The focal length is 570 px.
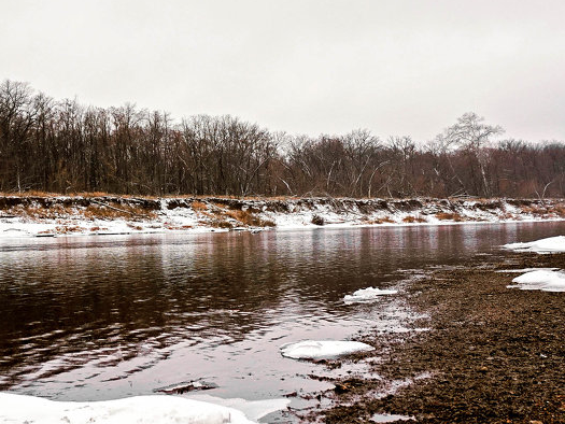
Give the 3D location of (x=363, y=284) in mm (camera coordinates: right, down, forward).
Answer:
(2614, 2418, 19105)

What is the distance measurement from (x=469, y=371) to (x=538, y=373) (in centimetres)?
87

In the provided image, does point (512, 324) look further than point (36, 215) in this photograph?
No

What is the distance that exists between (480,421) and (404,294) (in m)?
10.5

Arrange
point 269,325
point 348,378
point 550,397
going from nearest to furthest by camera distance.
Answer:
point 550,397
point 348,378
point 269,325

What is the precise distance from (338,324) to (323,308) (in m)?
2.15

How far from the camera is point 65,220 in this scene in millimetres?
62829

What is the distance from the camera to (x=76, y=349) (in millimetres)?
10325

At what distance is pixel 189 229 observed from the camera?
66.6m

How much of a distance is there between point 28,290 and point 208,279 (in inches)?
250

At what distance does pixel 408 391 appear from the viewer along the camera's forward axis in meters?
7.40

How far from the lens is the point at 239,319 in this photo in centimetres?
1330

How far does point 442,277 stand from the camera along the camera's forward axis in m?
20.6

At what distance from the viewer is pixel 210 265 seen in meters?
26.4

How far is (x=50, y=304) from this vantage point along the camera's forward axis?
15300mm

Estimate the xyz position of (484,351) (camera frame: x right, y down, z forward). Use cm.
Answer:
(321, 224, 939)

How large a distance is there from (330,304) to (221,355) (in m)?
5.89

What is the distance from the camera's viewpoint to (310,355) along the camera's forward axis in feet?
31.4

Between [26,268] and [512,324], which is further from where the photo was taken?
[26,268]

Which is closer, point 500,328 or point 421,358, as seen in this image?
point 421,358

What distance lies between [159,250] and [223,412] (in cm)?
3090

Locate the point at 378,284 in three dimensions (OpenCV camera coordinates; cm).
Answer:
(308, 240, 1897)

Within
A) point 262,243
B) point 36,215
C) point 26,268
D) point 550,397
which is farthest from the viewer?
point 36,215
